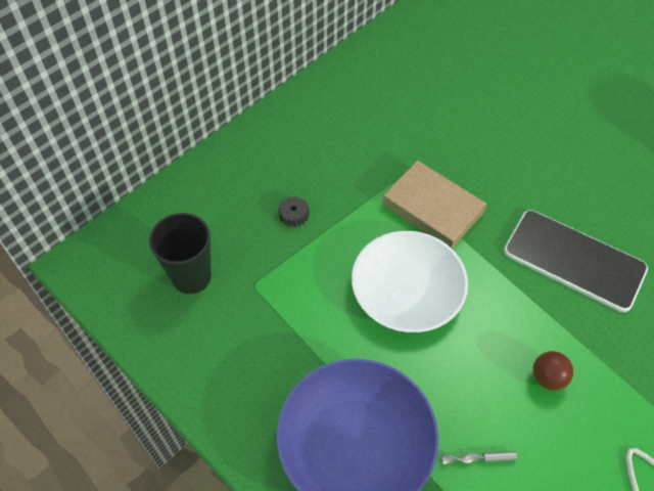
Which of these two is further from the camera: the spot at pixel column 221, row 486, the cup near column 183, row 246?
the spot at pixel column 221, row 486
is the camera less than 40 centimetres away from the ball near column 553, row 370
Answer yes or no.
no
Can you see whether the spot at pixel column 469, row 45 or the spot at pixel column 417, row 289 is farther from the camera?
the spot at pixel column 469, row 45
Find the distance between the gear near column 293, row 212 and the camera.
~91.2 centimetres
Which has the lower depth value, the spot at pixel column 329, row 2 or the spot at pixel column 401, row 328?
the spot at pixel column 401, row 328
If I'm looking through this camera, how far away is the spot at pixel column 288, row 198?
~92.3 centimetres
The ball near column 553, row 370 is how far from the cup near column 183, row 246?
~43.8 centimetres
